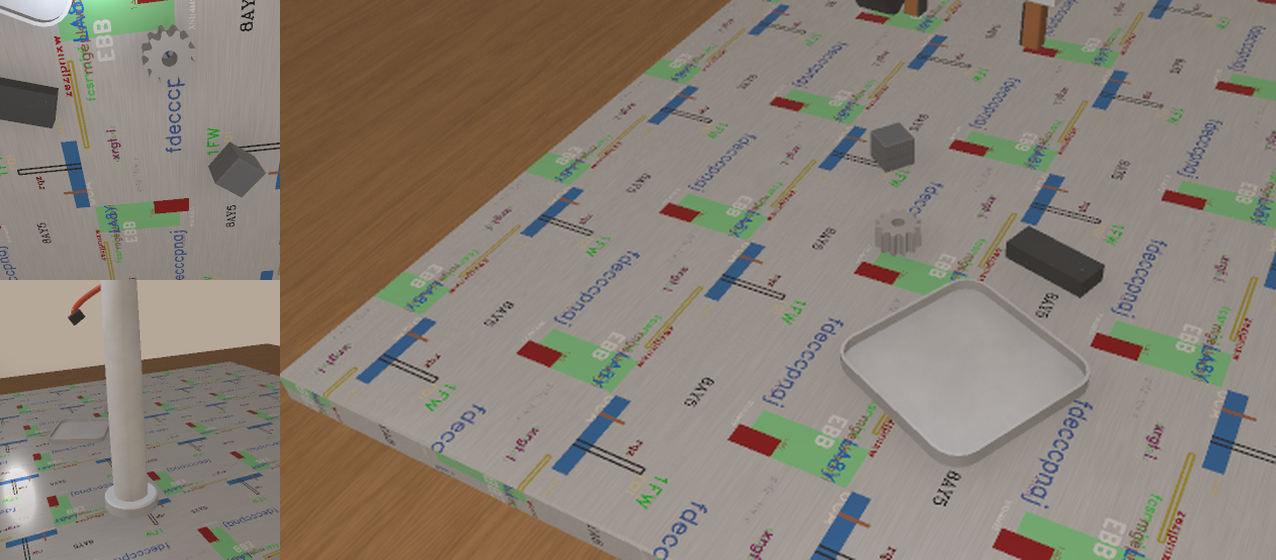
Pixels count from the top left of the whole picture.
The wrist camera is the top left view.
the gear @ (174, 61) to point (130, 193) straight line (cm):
13.5
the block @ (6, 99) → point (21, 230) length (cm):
15.2
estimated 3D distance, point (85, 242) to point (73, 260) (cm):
3.2
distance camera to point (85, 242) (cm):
35.5
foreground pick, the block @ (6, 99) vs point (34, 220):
block @ (6, 99)
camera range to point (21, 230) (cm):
34.2
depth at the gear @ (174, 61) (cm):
25.3
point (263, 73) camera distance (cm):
27.8
